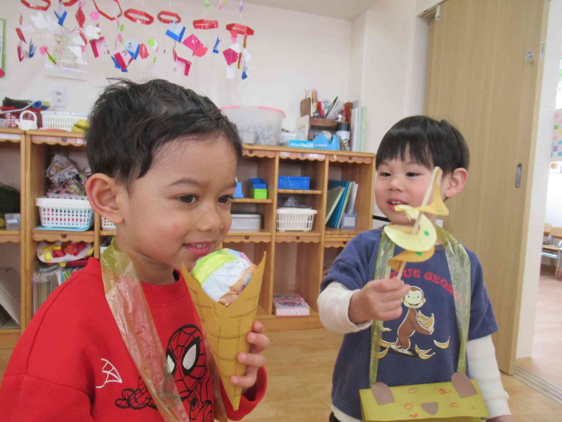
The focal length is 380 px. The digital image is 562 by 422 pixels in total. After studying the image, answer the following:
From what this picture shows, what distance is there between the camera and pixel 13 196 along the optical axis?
2.22 meters

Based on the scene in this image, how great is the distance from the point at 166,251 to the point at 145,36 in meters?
2.46

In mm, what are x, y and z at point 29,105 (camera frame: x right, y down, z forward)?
(-1484, -620, 2229)

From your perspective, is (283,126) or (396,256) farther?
(283,126)

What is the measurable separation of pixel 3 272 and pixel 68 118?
1082 millimetres

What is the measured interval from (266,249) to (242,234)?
0.32 metres

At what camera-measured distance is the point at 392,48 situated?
2844mm

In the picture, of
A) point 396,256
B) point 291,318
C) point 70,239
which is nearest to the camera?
point 396,256

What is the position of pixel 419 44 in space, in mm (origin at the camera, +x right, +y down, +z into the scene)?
(1004, -1205, 2734)

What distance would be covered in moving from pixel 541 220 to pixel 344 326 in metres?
1.88

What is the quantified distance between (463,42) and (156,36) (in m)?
2.01

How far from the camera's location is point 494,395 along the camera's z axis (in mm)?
880

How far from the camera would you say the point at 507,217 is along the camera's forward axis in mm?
2080

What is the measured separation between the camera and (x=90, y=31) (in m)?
2.29

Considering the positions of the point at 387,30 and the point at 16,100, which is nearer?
the point at 16,100

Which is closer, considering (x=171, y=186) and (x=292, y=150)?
(x=171, y=186)

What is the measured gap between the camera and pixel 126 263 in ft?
2.15

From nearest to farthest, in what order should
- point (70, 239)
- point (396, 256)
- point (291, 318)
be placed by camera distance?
point (396, 256)
point (70, 239)
point (291, 318)

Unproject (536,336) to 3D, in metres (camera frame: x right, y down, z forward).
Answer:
(1.77, 0.87, 2.62)

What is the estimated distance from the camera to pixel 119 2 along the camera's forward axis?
8.35 feet

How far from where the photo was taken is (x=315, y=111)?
113 inches

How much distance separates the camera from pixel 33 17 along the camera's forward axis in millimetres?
2133

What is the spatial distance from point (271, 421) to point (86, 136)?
55.5 inches
